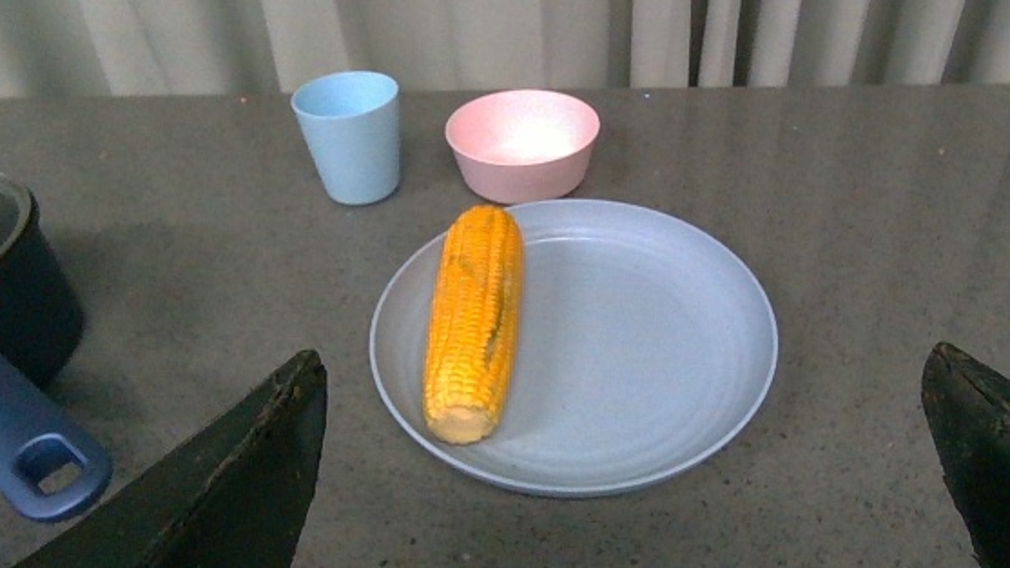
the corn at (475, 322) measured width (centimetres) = 4.6
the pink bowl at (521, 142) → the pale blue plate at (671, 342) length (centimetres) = 24.7
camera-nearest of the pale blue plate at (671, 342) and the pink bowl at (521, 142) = pale blue plate
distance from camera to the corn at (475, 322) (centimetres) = 37.3
